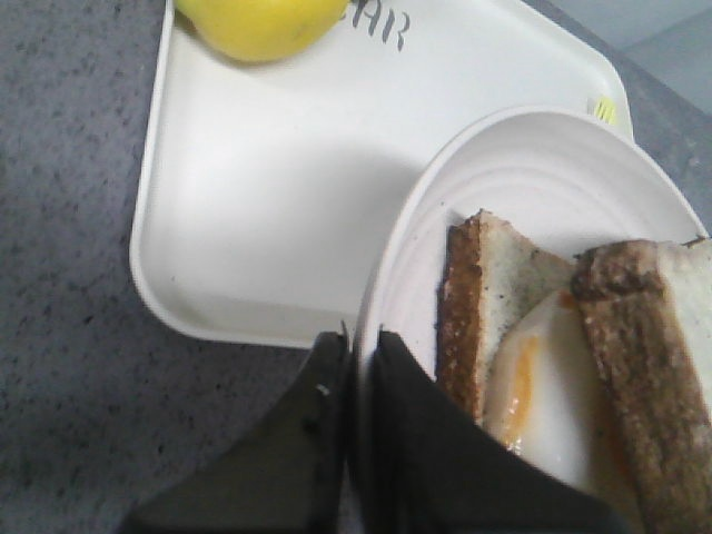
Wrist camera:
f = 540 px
**Do you have the round white plate in sight? Return a boolean.**
True

**What's the 3D distance point (564,445) to the white tray @ (277,200)? Reply in plain English.**
About 15.5 cm.

**From the camera's point of view, is point (394,249) or point (279,198) farther away? Reply in plain English.**
Probably point (279,198).

**At which pixel can you see the sandwich, and how far away, in centimetres?**
(580,355), 17.9 cm

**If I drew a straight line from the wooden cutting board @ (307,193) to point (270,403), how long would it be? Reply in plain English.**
I can't see the wooden cutting board here.

